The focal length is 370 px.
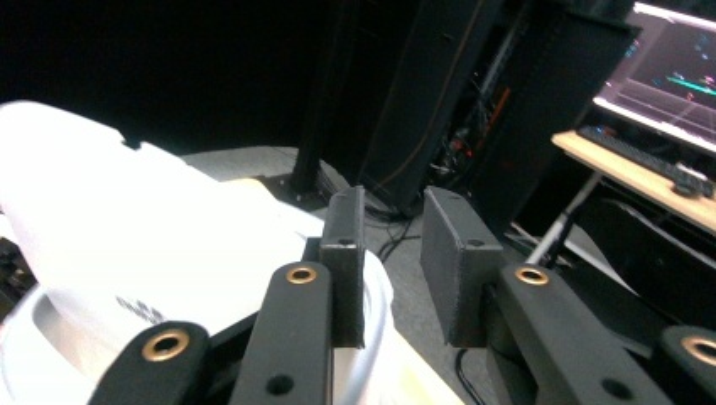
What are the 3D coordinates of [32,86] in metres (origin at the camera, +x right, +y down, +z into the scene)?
(-0.954, -0.339, 1.073)

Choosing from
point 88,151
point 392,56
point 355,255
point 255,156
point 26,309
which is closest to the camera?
point 355,255

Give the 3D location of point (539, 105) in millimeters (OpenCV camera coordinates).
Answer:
(789, -419, 1583)

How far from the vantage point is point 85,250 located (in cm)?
14.4

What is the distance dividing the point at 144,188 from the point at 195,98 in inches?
57.51

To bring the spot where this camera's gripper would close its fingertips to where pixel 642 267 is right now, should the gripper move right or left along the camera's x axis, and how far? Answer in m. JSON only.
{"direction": "right", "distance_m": 0.610}

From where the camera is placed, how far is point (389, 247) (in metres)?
1.711

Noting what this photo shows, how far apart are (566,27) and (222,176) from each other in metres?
1.543

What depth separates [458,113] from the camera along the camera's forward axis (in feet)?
6.408

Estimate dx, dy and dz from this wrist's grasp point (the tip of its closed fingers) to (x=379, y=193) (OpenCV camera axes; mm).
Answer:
(98, -50, 1694)

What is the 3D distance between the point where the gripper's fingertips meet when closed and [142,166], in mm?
81

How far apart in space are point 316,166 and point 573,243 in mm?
1230

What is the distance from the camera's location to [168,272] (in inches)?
5.44

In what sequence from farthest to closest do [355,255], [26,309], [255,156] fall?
[255,156]
[26,309]
[355,255]

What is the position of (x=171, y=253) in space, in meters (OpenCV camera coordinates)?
(-0.068, 0.019, 0.134)

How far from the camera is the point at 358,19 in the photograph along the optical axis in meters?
1.419

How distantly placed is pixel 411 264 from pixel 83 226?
62.55 inches

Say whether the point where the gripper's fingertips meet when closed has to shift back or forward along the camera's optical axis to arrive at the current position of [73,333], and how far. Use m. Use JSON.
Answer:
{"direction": "forward", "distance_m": 0.084}

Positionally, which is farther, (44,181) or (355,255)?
(44,181)

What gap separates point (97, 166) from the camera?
0.404ft

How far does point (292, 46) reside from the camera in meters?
1.556

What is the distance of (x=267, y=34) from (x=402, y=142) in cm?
70.5

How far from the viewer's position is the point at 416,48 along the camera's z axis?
4.730ft

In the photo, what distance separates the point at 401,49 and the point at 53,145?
150.7 cm

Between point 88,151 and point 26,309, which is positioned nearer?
point 88,151

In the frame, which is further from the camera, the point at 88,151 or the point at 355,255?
the point at 88,151

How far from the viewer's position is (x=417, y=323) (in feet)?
4.571
